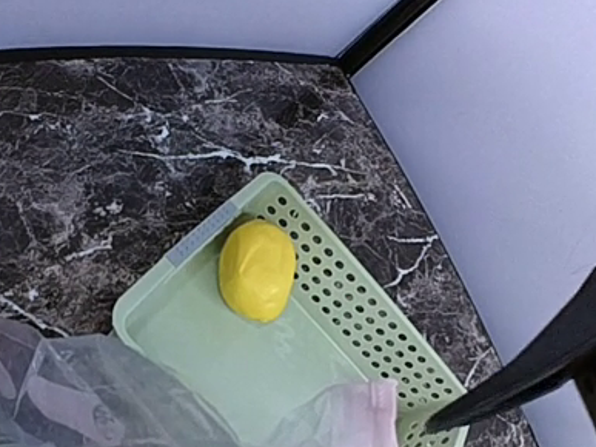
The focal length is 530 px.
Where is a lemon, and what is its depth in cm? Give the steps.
Pixel: (257, 267)
Edges: (245, 316), (268, 222)
Size in the image = √((268 − 245)² + (316 − 222)²) = 97 px
Actual size ≈ 8.0 cm
Depth = focal length × actual size ÷ size in the image = 530 × 8.0 ÷ 97 = 43.7 cm
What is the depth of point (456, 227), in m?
0.763
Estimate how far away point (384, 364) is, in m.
0.491
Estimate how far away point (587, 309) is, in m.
0.146
